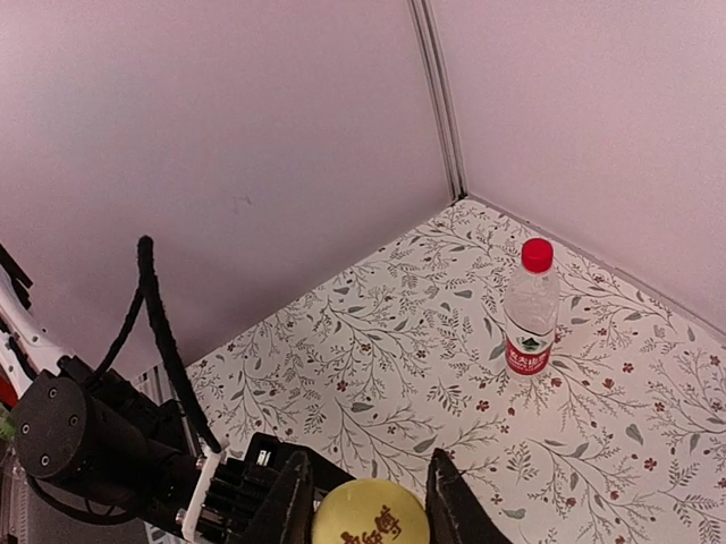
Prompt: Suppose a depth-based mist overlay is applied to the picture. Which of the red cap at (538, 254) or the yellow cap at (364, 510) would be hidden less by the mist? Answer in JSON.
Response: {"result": "the yellow cap"}

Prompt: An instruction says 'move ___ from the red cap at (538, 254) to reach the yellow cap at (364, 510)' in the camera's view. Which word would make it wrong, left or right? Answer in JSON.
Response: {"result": "right"}

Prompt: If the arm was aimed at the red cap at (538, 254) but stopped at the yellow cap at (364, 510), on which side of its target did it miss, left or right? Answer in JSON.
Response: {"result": "left"}

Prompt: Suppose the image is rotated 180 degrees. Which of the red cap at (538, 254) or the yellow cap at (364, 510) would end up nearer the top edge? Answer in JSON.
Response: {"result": "the yellow cap"}

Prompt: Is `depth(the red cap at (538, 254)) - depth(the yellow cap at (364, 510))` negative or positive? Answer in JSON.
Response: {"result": "positive"}

